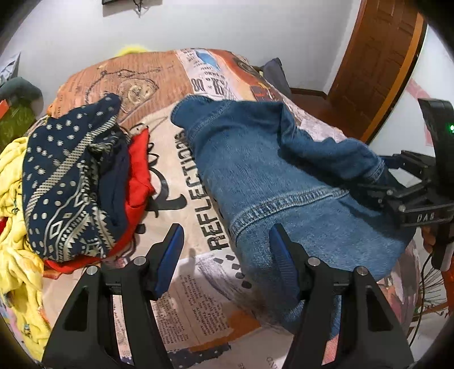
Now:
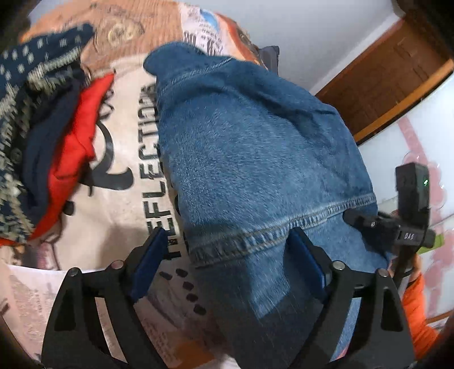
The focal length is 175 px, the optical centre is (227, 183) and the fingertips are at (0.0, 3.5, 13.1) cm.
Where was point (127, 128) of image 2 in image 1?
[173, 167]
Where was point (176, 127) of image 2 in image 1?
[205, 158]
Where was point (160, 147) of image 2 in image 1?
[200, 176]
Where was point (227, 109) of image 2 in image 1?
[236, 138]
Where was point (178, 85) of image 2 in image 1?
[200, 131]
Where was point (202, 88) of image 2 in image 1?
[216, 129]
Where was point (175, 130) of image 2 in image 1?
[206, 160]
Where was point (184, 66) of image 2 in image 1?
[200, 117]
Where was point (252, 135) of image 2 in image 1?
[256, 150]
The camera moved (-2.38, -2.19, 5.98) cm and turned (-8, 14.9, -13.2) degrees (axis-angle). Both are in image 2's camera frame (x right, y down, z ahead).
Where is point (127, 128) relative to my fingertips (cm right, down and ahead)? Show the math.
Match in image 1: (173, 167)
Lens distortion: too large to triangulate
Depth by eye ≈ 14.8 cm
Right of the camera ≈ -10.0 cm
Down from the camera ≈ -5.5 cm
Offset = (right, down, depth) - fingertips = (-10.0, -5.5, 14.8) - (0.0, 3.5, 13.1) = (-10.0, -9.0, 1.7) cm
Would the fingertips close on that exact spot? no
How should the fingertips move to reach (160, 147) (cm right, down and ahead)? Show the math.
Match in image 1: (200, 176)
Lens distortion: too large to triangulate
Depth by eye ≈ 14.6 cm
Right of the camera ≈ -6.0 cm
Down from the camera ≈ -3.2 cm
Offset = (right, down, depth) - fingertips = (-6.0, -3.2, 14.6) - (0.0, 3.5, 13.1) = (-6.0, -6.7, 1.5) cm
Would the fingertips close on that exact spot? no
